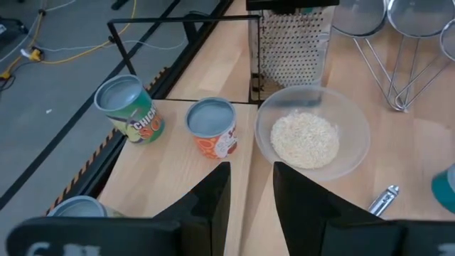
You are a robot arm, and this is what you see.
What would the can seen at 122,100 measure tip to tip? Give it in centimeters. Best guess, 10.3 cm.
the can seen at 122,100, width
Give it in centimeters. My estimate is 6.1 cm.
What is the Euclidean distance between the can seen at 122,100 and the bowl seen at 316,99? Give it in centimeters. Approximately 29.5 cm.
